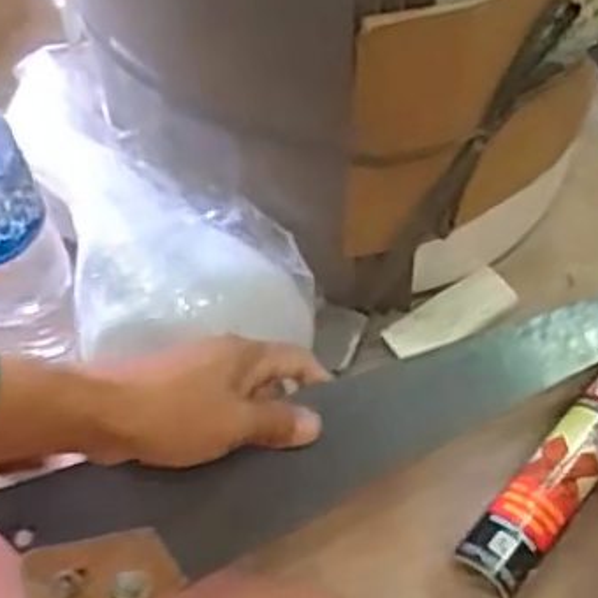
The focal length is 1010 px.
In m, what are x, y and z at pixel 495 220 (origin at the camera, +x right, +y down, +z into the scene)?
(0.143, -0.057, 0.723)

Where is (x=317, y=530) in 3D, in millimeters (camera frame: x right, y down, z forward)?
(12, 147, 636)

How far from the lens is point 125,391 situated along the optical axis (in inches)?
20.89

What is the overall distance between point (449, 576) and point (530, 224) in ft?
0.908

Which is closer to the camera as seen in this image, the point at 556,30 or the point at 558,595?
the point at 556,30

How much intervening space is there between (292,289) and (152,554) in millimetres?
187

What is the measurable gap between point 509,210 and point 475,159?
0.446ft

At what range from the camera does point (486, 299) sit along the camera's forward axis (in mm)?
727

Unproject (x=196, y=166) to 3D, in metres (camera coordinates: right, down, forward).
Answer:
(-0.066, -0.086, 0.670)

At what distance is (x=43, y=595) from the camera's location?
57.5 cm

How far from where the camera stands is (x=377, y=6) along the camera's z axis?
1.589 feet

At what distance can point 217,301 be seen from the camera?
64.5 centimetres

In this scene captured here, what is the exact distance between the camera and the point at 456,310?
0.723 m

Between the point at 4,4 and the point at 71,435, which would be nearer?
the point at 71,435

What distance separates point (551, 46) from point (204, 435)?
0.284m

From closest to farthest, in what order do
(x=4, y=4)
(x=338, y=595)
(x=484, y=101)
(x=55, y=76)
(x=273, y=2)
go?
1. (x=273, y=2)
2. (x=484, y=101)
3. (x=338, y=595)
4. (x=55, y=76)
5. (x=4, y=4)

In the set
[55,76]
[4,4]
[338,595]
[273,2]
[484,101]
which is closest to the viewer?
[273,2]

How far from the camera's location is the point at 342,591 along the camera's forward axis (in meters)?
0.623

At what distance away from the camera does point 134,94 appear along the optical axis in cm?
68.7

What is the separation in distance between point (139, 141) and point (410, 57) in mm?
256

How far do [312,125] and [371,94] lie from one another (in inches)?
1.80

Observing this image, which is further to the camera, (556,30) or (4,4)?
(4,4)

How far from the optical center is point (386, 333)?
2.348 feet
